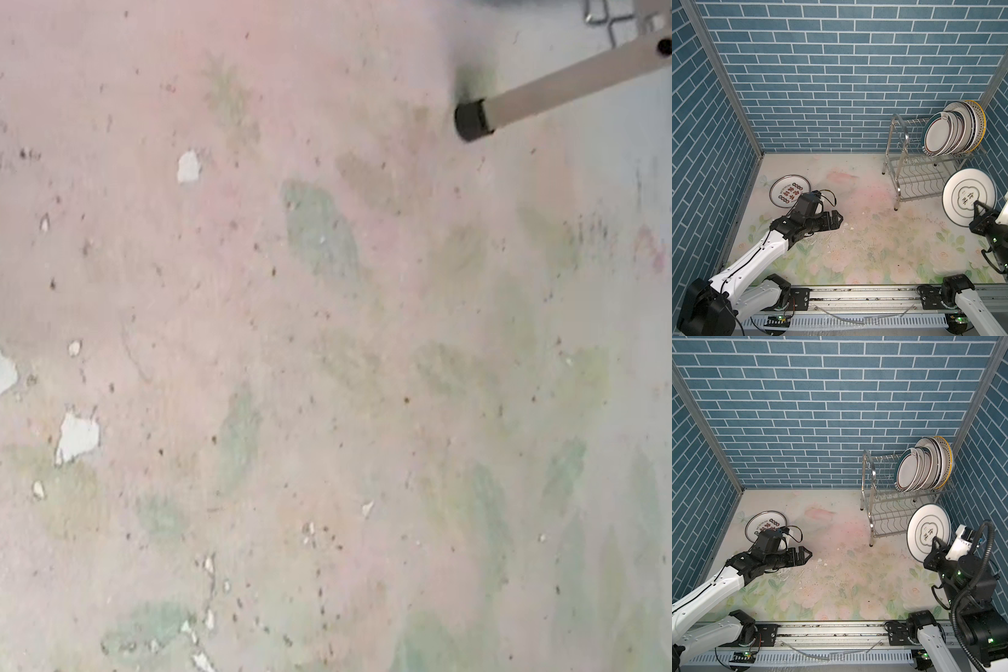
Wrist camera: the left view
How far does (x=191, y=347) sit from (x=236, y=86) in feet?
0.29

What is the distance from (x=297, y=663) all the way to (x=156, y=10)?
210mm

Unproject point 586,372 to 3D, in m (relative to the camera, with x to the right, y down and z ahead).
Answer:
(0.107, 0.015, 0.439)

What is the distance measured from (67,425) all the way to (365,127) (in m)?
0.17

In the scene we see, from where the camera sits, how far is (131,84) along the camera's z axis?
0.25 meters

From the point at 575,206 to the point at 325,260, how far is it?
0.575ft

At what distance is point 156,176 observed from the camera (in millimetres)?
256

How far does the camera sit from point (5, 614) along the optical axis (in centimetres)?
21.1

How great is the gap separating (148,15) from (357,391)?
0.486ft

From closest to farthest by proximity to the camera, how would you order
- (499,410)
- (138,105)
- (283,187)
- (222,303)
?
(138,105) → (222,303) → (283,187) → (499,410)

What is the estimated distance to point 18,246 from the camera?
0.714 ft

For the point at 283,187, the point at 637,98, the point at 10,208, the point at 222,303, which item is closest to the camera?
the point at 10,208

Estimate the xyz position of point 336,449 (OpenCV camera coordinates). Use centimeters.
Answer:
(-0.3, 3.9, 31.1)

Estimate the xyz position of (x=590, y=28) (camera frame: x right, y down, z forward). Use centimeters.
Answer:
(11.9, -14.6, 46.4)

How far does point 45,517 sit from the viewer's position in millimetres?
221

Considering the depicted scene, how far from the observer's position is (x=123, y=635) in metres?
0.24

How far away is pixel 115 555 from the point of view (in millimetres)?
238

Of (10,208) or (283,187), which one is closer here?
(10,208)

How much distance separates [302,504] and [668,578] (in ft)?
0.83

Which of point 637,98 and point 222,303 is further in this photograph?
point 637,98

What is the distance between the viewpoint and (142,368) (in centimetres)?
24.8

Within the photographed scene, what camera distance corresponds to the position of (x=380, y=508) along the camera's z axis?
32.6cm

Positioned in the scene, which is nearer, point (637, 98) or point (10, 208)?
point (10, 208)
